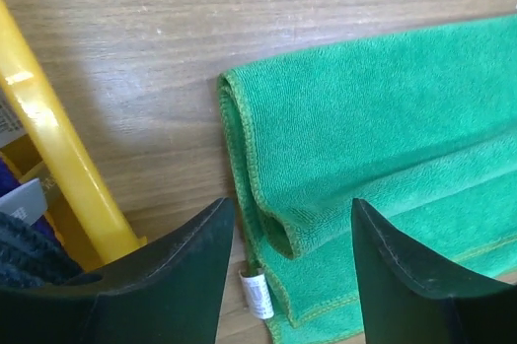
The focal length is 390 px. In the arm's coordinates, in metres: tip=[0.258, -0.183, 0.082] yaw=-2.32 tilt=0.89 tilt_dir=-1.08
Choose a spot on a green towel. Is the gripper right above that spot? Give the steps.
Green towel: pixel (476, 130)
Where the gripper would land: (261, 194)
Gap right in the picture ≈ 0.140 m
Gap up in the picture ≈ 0.033 m
Picture right, in the arm's axes = (cos(yaw), sin(yaw)) = (cos(-2.32), sin(-2.32)) = (-0.681, -0.732)
Picture up, in the arm's axes = (-sin(yaw), cos(yaw)) = (0.732, -0.681)
Move = gap right * picture right + gap up * picture up = 0.140 * (-0.681, -0.732) + 0.033 * (0.732, -0.681) = (-0.071, -0.125) m
Goal = tip + move = (0.258, -0.183) + (-0.071, -0.125) = (0.187, -0.308) m
Length of the move = sqrt((-0.071)^2 + (-0.125)^2) = 0.144 m
Lined up (within 0.02 m)? 0.144 >= 0.02, so no
